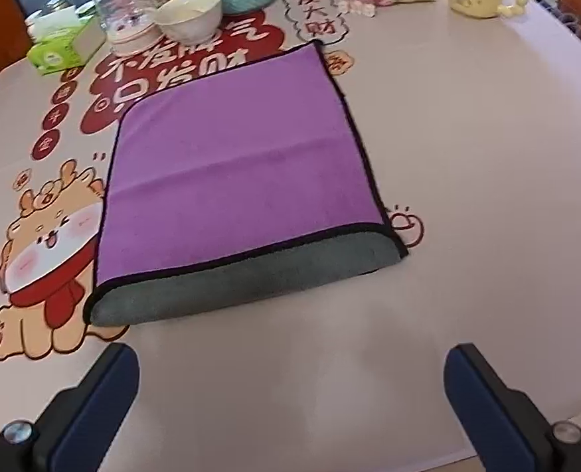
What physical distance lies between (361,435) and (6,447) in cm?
25.9

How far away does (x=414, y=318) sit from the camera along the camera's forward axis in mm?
311

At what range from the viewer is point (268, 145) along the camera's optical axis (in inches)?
16.95

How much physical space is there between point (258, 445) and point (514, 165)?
356 millimetres

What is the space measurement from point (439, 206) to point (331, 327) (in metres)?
0.152

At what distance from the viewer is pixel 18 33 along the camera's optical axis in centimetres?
71.4

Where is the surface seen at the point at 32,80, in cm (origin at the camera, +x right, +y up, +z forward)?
(-53.0, 31.7, 66.6)

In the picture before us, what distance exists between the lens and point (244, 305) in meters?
0.342

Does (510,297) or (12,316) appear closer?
(510,297)

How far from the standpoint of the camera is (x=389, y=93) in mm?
451

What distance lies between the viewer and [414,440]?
262mm

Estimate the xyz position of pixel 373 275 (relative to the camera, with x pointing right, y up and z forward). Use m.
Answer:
(0.070, -0.033, 0.337)

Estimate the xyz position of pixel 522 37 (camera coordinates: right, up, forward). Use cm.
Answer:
(34.8, 29.8, 48.5)

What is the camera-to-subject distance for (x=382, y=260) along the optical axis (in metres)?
0.332

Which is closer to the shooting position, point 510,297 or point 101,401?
point 101,401

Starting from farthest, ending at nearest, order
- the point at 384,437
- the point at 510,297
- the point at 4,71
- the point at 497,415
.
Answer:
the point at 4,71
the point at 510,297
the point at 384,437
the point at 497,415

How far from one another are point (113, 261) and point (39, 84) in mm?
522

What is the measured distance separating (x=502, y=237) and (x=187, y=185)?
31.8 cm

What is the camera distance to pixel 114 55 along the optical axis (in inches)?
24.88

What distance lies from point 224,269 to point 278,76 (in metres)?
0.278

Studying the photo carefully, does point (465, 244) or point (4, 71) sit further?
point (4, 71)

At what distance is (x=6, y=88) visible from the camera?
2.247ft

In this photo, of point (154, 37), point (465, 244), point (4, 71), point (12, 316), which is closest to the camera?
point (465, 244)
